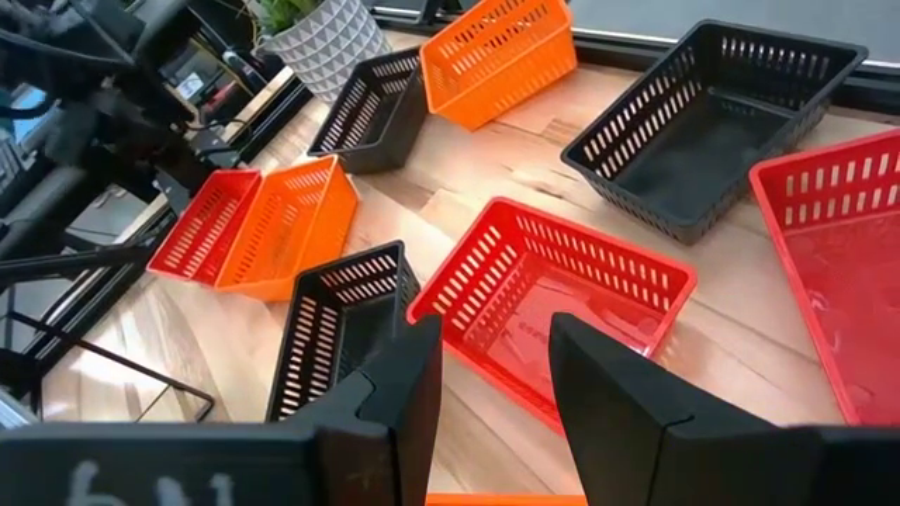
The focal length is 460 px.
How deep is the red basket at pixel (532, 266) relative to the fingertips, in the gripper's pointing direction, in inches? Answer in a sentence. Ignoring sideways offset, the red basket at pixel (532, 266) is ahead of the fingertips along the gripper's axis by 9.5 in.
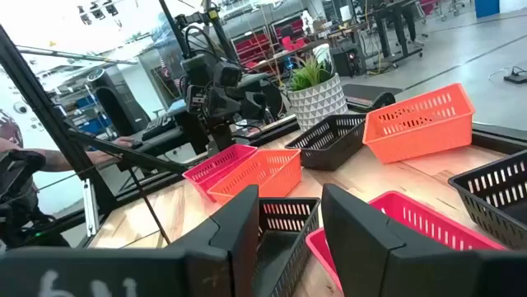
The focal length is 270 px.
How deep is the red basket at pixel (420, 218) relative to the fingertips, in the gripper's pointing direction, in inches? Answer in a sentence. Ignoring sideways offset, the red basket at pixel (420, 218) is ahead of the fingertips along the gripper's axis by 5.0 in.
